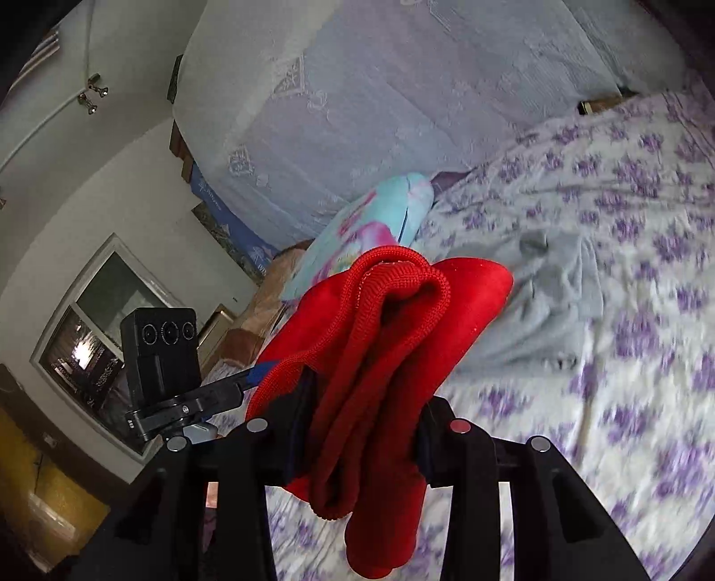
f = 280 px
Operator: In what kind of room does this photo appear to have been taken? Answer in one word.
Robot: Bedroom
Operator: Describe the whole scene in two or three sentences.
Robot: A black gripper holds a piece of red fabric with a ribbed edge above a sheet with a purple floral print. Behind it are a grey piece of cloth and a turquoise and pink pillow, with a pale patterned fabric hanging in the background. The view is tilted, and a window set in a pale wall is visible on the left.
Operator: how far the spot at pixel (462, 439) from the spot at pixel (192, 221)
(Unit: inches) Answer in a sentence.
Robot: The spot at pixel (462, 439) and the spot at pixel (192, 221) are 84.1 in apart.
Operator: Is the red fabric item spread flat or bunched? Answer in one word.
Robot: Bunched
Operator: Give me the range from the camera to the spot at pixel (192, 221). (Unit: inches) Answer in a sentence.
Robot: The depth at the spot at pixel (192, 221) is 66.1 in.
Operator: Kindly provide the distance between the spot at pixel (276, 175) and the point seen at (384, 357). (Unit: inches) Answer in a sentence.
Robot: Measured in 3D, the distance from the spot at pixel (276, 175) to the point seen at (384, 357) is 41.9 in.
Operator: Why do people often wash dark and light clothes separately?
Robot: Dye from the dark clothes can run and stain the light ones.
